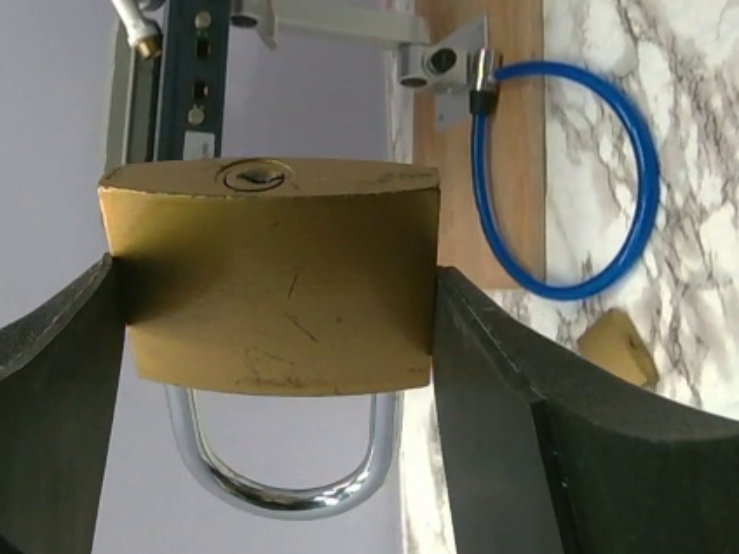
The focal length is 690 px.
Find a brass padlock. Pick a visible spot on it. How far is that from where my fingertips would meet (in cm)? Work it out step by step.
Where the fingertips would meet: pixel (283, 282), depth ≈ 14.9 cm
Brass padlock: pixel (283, 274), depth ≈ 13.2 cm
Forward = object depth - fingertip depth = 13.2 - 14.9 = -1.7 cm
Right of the fingertips ≈ 0.1 cm
Down from the fingertips ≈ -0.4 cm
Straight-line distance = sqrt(forward^2 + right^2 + down^2) = sqrt((-1.7)^2 + 0.1^2 + (-0.4)^2) = 1.7 cm
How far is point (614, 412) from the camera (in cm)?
7.2
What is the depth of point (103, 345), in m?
0.119
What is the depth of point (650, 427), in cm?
6.4
